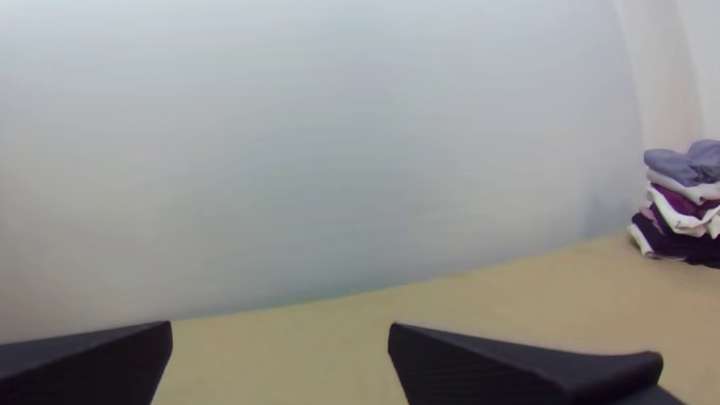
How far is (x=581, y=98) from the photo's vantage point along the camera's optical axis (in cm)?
78.9

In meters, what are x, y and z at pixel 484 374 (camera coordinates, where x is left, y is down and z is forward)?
(-0.027, 0.033, 0.066)

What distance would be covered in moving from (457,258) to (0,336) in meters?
0.886

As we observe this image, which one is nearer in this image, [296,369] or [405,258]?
[296,369]

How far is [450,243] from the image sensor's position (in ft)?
2.213

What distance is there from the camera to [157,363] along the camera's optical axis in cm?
8.2

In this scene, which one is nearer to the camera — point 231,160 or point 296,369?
point 296,369

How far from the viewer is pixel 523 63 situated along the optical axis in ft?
2.317

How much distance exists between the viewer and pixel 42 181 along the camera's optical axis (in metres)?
0.421

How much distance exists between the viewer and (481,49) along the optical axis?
663 mm

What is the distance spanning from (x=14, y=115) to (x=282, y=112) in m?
0.457

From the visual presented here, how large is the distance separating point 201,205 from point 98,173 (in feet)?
0.568

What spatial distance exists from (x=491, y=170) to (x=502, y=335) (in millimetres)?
388

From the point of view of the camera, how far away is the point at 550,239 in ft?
2.562

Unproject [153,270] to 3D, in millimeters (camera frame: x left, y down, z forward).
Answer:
(316, 103, 497)

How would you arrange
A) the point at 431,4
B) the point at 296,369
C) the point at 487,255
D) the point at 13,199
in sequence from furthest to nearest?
1. the point at 487,255
2. the point at 431,4
3. the point at 13,199
4. the point at 296,369

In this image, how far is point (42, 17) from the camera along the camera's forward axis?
15.30 inches

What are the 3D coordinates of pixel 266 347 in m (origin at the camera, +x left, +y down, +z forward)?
(0.102, 0.165, 0.385)

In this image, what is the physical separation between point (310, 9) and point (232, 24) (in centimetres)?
12.8

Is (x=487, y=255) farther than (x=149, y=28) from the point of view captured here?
Yes

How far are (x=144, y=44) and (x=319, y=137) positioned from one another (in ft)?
1.034

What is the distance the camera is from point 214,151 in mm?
514

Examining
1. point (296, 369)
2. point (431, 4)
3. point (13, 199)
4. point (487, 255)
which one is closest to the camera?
point (296, 369)
